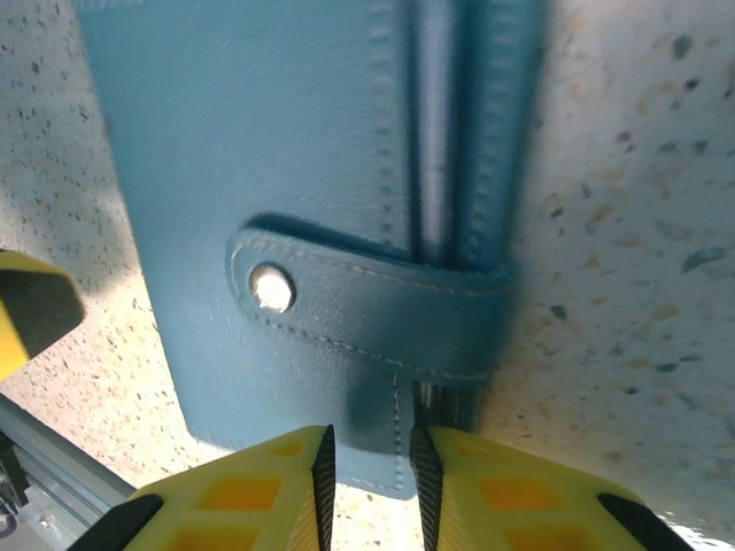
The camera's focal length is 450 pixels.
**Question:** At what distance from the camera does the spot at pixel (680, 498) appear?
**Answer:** 3.0 inches

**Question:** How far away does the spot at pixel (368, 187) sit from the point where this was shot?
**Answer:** 2.8 inches

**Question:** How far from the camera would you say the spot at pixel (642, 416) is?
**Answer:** 2.9 inches

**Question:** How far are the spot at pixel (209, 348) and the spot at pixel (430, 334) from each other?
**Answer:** 2.3 inches

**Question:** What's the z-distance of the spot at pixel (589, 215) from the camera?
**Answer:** 2.7 inches

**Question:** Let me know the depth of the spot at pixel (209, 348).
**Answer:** 4.2 inches

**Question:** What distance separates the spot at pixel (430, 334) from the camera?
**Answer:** 3.0 inches

